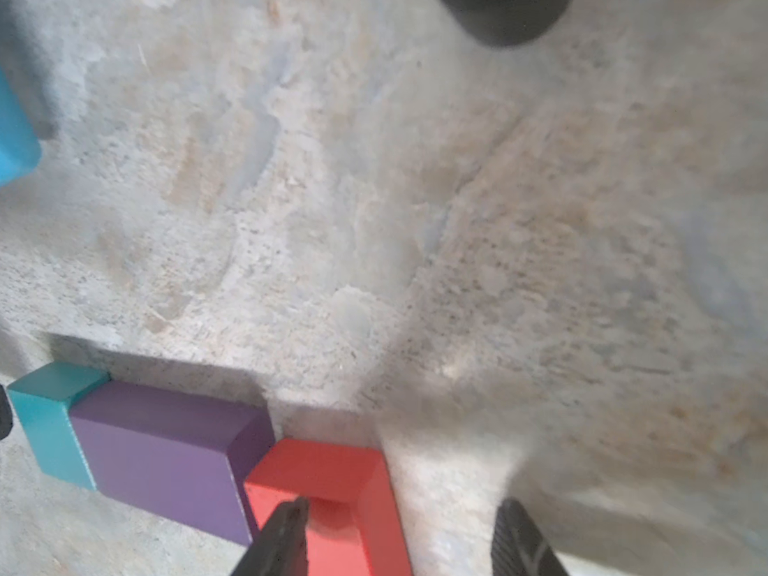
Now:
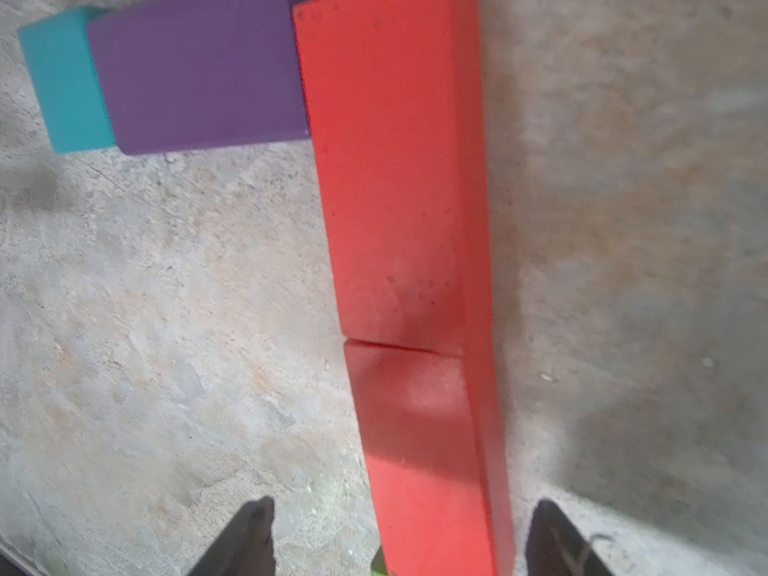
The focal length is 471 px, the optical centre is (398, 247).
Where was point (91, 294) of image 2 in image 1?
[86, 536]
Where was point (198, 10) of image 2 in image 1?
[169, 453]
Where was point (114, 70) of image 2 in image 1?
[101, 455]
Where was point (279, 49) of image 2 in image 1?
[236, 501]
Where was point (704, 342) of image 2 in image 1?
out of view
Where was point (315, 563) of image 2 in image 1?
out of view
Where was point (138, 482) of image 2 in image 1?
out of view
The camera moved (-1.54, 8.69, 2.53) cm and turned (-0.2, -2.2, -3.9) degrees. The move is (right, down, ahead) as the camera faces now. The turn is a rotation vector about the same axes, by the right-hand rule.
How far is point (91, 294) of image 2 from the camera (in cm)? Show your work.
Same point in image 1: (86, 536)
Lens distortion: small, but non-square pixels can throw off triangulation
Estimated depth ~ 17.8 cm
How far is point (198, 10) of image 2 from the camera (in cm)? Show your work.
Same point in image 1: (169, 453)
Lens distortion: small, but non-square pixels can throw off triangulation
Estimated depth ~ 9.3 cm
